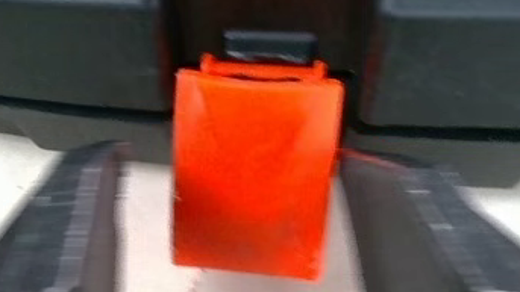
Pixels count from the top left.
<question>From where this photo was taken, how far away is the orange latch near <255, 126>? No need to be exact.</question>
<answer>0.10 m</answer>
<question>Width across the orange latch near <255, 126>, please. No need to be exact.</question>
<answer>0.03 m</answer>
